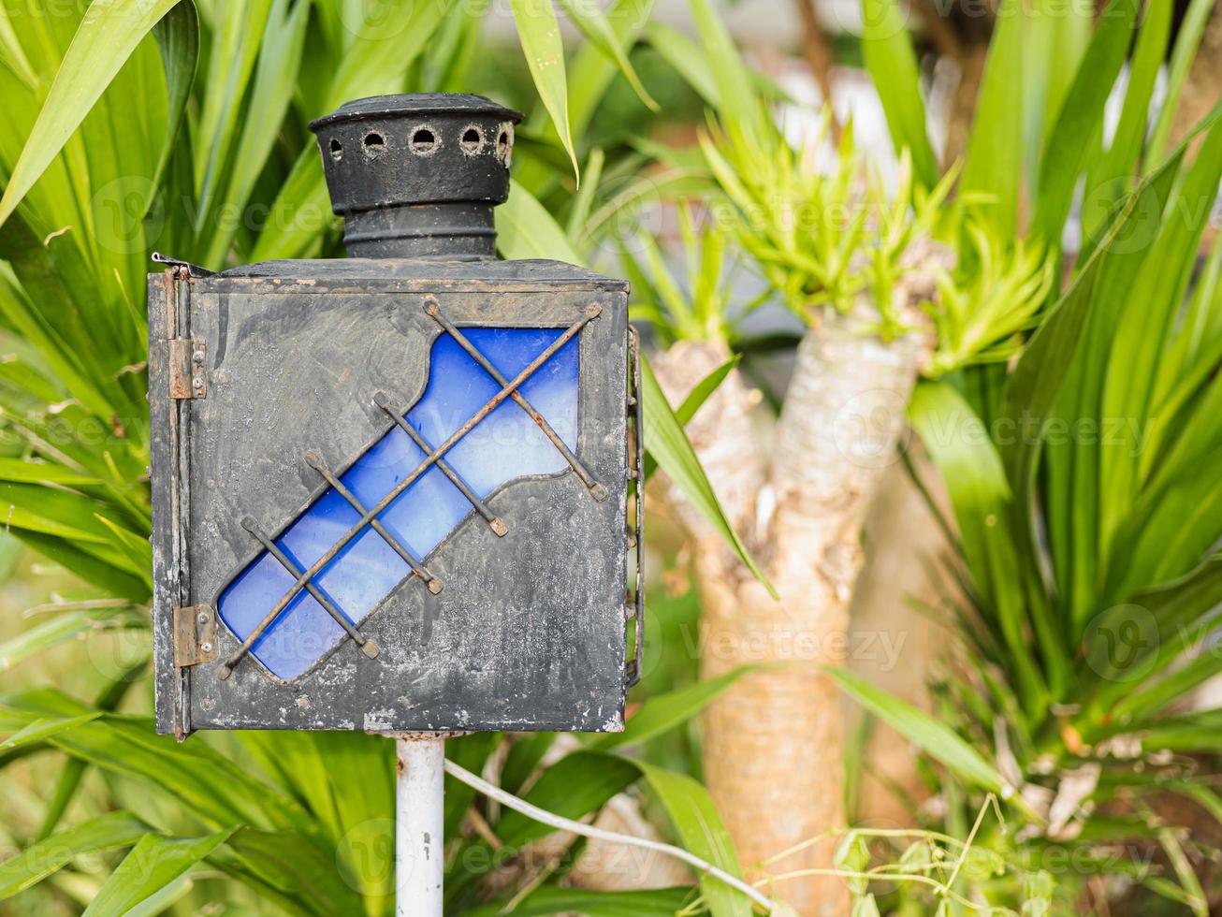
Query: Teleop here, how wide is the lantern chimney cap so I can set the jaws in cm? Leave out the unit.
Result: 9.8
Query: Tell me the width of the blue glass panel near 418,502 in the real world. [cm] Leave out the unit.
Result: 7.8
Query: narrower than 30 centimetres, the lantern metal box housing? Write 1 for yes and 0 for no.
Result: 1
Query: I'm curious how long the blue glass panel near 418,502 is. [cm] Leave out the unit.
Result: 23.2
